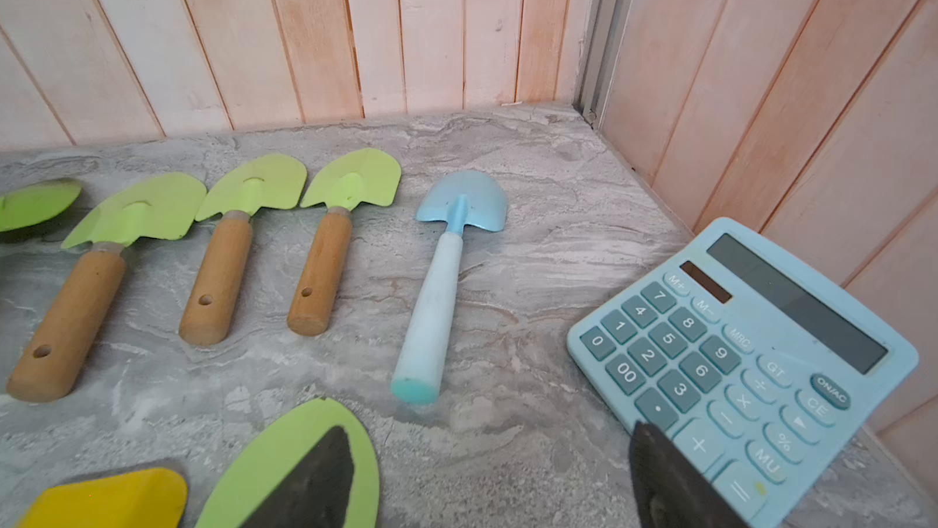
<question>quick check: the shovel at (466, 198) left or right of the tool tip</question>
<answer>I'm going with left.</answer>
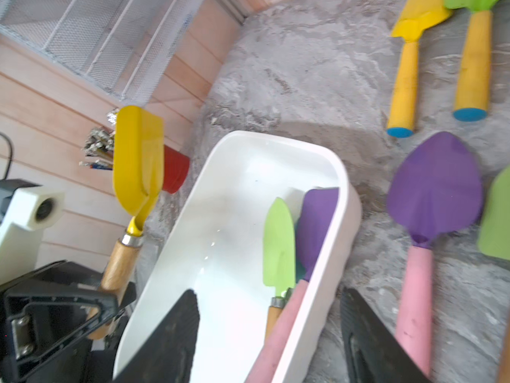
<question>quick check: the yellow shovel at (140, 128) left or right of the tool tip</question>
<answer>I'm going with left.</answer>
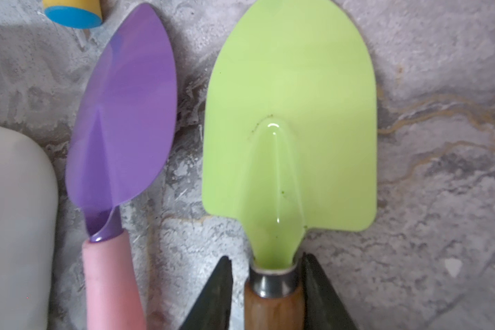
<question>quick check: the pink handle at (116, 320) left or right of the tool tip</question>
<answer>I'm going with left.</answer>
